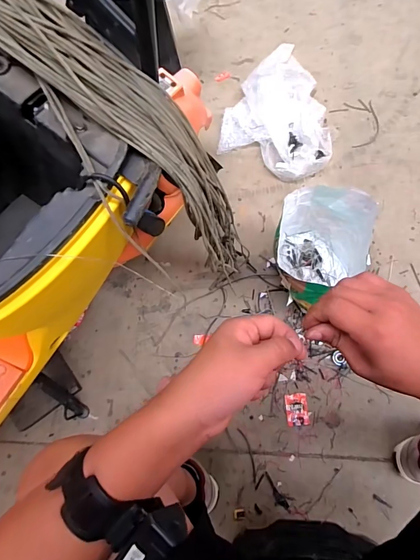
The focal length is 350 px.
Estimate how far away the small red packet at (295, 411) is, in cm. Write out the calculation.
Edge pixels: (297, 392), (297, 426)
True span ≈ 7.9 cm
Apparent span = 426 − 392 = 34 px
Distance = focal length × true span ÷ apparent span = 350 × 7.9 ÷ 34 = 81.3 cm
